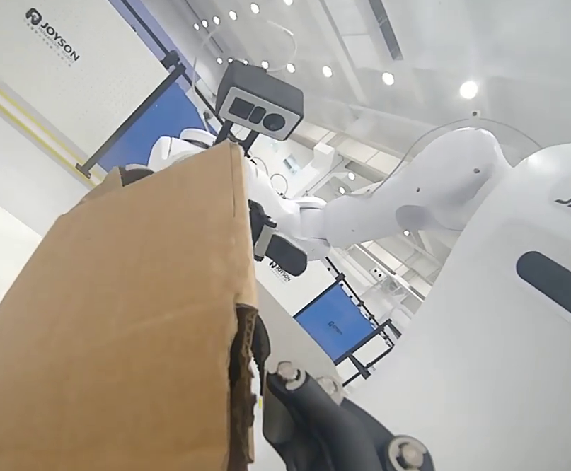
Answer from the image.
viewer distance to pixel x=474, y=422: 0.3 meters
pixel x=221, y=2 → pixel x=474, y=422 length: 7.6 meters
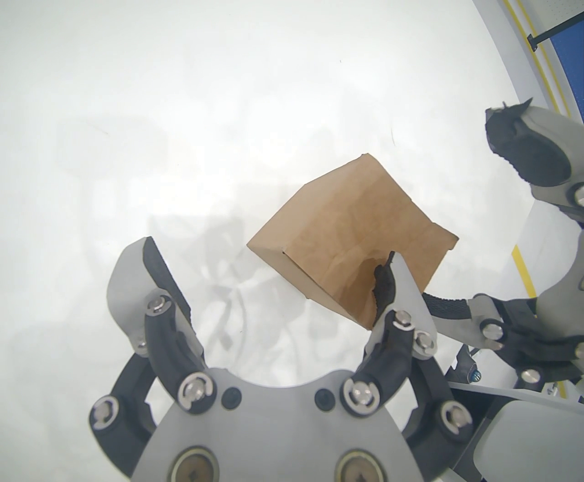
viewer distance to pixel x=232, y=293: 0.2 meters
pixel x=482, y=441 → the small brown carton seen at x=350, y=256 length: 0.5 meters
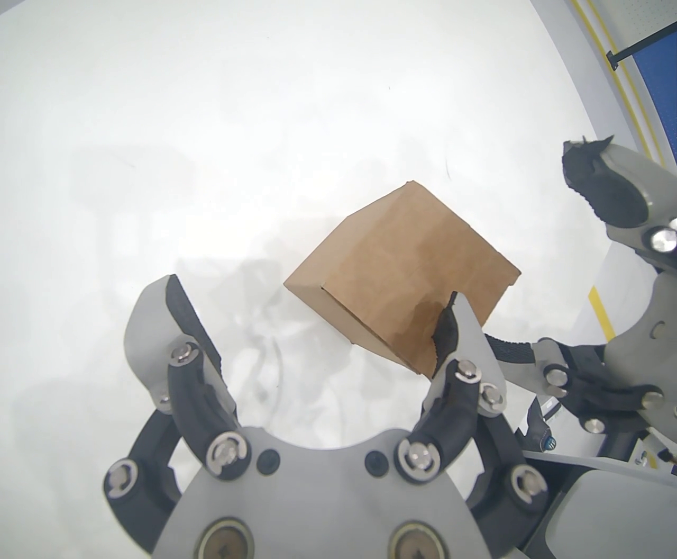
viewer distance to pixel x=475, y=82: 0.3 meters
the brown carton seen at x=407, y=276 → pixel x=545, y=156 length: 0.4 meters
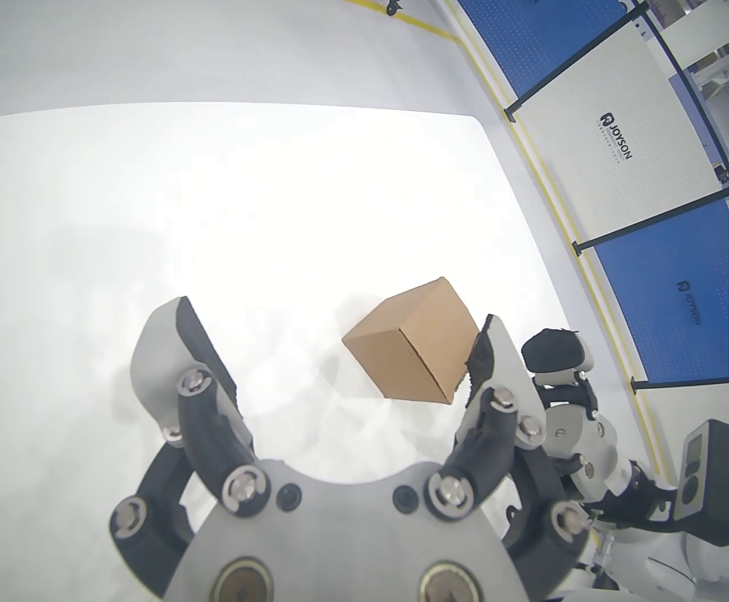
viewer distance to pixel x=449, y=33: 2.3 meters
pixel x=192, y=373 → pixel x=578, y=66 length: 3.3 meters
